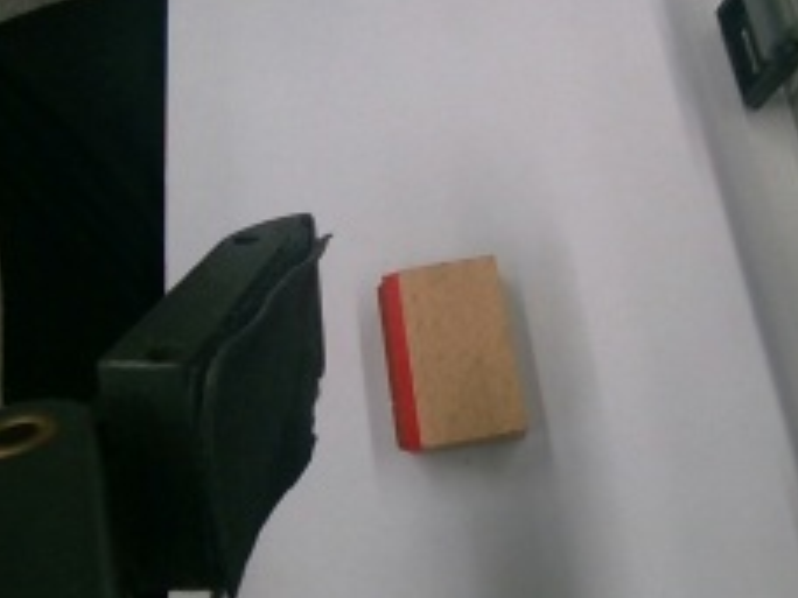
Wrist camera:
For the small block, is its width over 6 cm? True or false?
false

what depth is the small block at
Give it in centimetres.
14.7

